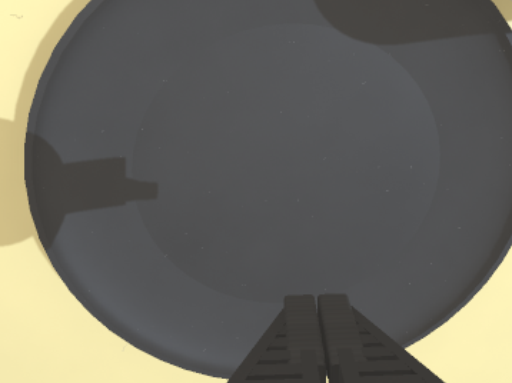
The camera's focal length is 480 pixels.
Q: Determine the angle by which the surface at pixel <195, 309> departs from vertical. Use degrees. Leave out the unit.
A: 77
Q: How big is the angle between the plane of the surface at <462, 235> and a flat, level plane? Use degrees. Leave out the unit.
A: 16
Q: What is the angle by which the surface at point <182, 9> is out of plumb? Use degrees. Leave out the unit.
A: 76
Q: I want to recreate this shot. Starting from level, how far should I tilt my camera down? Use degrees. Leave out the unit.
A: 62
